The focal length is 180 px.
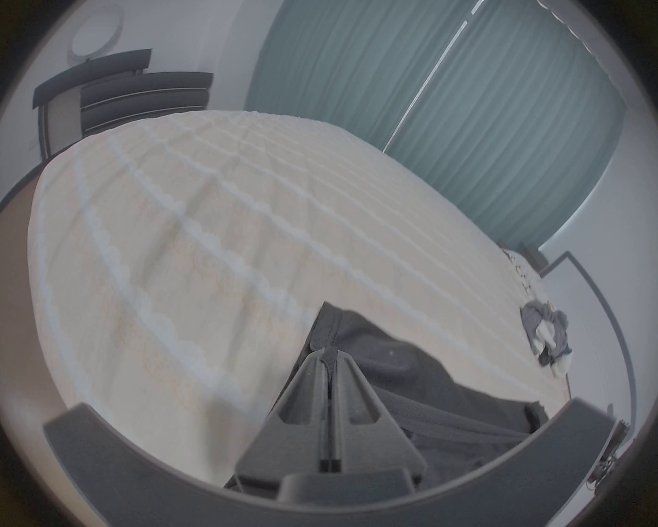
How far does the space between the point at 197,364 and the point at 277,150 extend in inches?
15.63

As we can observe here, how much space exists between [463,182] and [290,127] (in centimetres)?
140.6

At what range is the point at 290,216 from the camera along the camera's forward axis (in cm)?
21.1

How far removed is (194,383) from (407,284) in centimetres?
24.2

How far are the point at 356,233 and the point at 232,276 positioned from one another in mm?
173

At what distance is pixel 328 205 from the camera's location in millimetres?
263

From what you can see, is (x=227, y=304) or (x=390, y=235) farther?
(x=390, y=235)

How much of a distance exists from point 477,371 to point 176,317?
1.105 ft

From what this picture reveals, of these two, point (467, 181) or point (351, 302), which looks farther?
point (467, 181)

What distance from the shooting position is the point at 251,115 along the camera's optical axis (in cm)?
44.7

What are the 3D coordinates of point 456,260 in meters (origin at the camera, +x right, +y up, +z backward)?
(0.307, 0.007, -0.365)

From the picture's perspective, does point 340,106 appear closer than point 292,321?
No

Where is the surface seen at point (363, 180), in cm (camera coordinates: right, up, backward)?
(9.1, 20.8, -41.7)

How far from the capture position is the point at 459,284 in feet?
0.971

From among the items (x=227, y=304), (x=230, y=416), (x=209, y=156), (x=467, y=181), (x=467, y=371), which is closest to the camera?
(x=230, y=416)

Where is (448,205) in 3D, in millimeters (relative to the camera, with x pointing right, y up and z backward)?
(659, 320, -829)

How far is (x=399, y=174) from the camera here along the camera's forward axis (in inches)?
27.76

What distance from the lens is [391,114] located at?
1.100m

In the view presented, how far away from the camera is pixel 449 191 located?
49.08 inches

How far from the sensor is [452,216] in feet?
2.205

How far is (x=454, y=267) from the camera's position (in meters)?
0.332

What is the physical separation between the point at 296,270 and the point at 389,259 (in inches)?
5.51

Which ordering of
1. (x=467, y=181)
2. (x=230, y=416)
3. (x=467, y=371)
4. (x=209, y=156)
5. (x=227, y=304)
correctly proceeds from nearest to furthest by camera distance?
(x=230, y=416)
(x=227, y=304)
(x=467, y=371)
(x=209, y=156)
(x=467, y=181)
